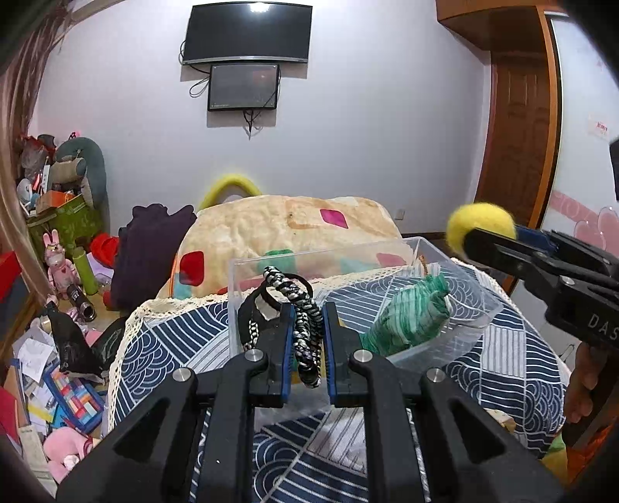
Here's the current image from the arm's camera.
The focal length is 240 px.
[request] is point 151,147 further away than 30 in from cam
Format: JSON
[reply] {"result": true}
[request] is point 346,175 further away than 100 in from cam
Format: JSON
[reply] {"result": false}
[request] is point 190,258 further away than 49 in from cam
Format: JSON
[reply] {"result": false}
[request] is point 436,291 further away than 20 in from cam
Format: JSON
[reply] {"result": false}
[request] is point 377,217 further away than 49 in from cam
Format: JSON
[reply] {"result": false}
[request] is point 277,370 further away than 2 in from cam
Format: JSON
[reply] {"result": true}
